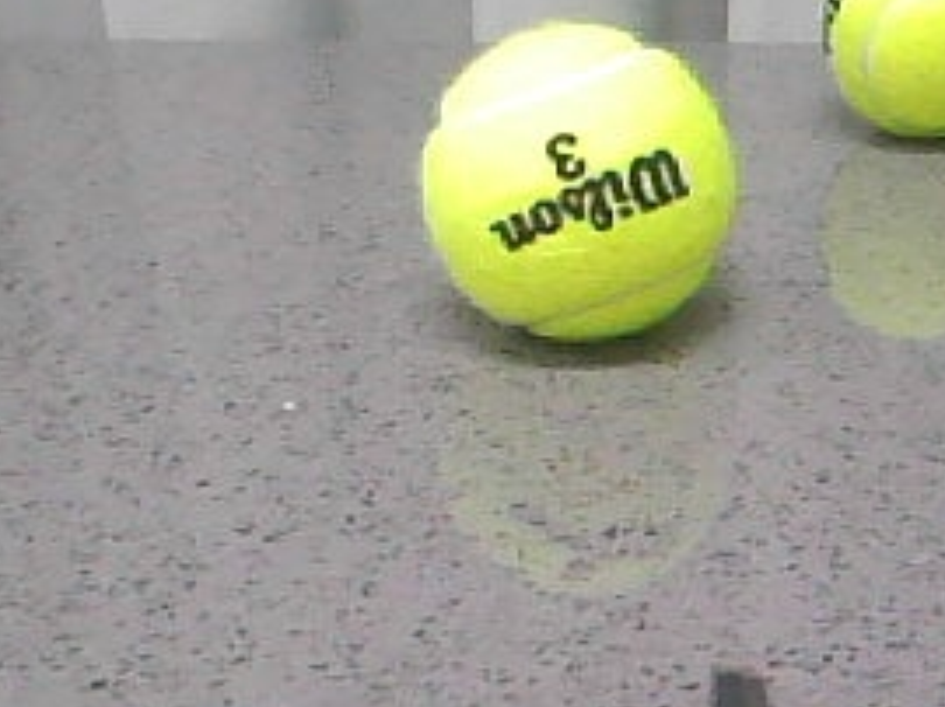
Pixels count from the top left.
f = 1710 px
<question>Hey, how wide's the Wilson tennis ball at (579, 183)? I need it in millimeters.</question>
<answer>approximately 69 mm</answer>
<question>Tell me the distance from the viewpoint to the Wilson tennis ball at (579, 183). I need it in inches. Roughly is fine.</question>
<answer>approximately 14 in</answer>
